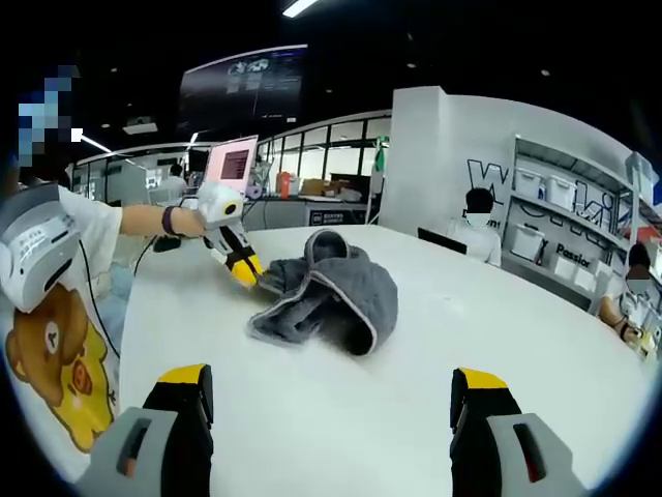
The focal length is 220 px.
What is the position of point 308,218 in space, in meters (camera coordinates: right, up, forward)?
(-0.266, 0.518, 2.367)

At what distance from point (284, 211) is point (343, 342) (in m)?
2.03

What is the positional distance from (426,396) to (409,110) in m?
3.12

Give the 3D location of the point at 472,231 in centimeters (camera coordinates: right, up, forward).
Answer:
(103.8, 25.7, 137.3)

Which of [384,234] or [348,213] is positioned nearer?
[384,234]

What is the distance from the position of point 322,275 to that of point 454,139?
279.0cm

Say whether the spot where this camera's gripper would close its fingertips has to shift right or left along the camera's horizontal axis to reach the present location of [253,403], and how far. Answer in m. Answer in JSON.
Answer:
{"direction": "left", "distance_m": 0.096}

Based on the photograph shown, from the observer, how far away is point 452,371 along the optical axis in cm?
25.2

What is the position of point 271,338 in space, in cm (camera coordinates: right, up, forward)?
(-8.9, -10.5, 29.6)

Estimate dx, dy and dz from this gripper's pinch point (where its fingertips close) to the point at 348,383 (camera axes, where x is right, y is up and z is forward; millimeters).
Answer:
(7, -86, 107)

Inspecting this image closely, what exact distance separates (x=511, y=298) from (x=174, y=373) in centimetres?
74.2

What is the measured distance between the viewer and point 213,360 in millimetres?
233

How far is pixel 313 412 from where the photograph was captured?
0.627 feet

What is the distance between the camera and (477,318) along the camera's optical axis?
0.39m

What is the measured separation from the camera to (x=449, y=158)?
6.999ft

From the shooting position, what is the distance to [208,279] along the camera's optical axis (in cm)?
43.2

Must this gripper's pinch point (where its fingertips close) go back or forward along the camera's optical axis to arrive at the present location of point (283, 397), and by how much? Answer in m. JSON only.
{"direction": "forward", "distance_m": 0.078}

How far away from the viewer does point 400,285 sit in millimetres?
513

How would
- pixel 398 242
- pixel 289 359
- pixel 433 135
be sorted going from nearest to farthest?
pixel 289 359 < pixel 398 242 < pixel 433 135

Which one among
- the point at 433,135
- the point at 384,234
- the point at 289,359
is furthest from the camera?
the point at 433,135

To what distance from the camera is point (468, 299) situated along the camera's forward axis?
467 millimetres

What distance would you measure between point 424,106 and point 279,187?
2156 millimetres

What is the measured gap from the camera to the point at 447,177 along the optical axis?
7.137 ft

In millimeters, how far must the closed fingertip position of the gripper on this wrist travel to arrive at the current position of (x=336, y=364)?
155

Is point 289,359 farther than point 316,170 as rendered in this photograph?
No

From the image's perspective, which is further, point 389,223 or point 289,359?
point 389,223

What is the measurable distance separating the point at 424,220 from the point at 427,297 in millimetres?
2252
